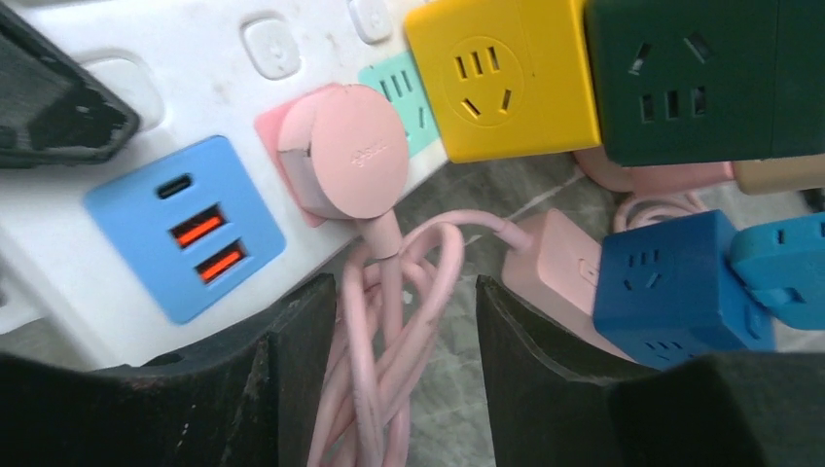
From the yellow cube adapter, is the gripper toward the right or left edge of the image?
Left

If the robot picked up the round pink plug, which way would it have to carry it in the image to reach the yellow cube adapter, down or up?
Up

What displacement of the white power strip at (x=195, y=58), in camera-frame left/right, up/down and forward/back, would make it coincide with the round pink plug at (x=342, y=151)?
Right: 3.4 centimetres, down: 2.0 centimetres, forward: 1.2 centimetres

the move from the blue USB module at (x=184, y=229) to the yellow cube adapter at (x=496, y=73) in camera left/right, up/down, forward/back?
Right: 8.0 centimetres, up: 5.2 centimetres, forward: 4.2 centimetres

